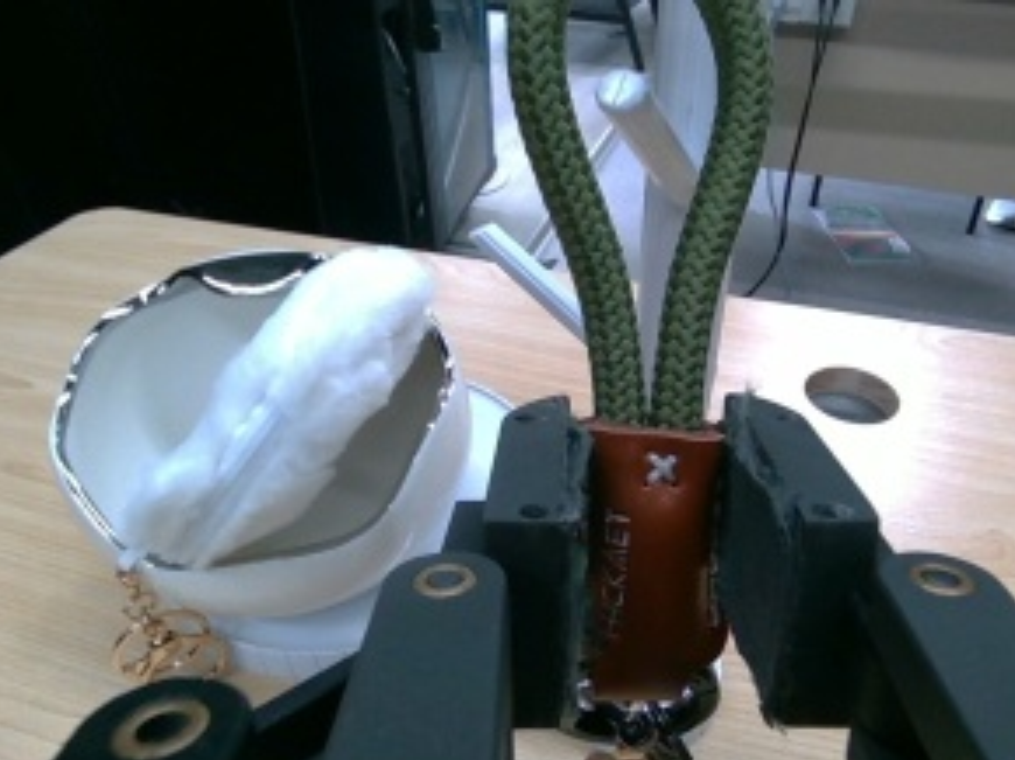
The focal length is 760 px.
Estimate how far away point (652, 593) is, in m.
0.090
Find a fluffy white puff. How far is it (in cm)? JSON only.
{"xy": [302, 387], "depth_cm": 20.0}
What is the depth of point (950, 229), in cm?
201.0
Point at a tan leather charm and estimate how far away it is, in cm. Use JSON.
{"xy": [656, 628], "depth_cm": 9.1}
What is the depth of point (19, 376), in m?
0.406
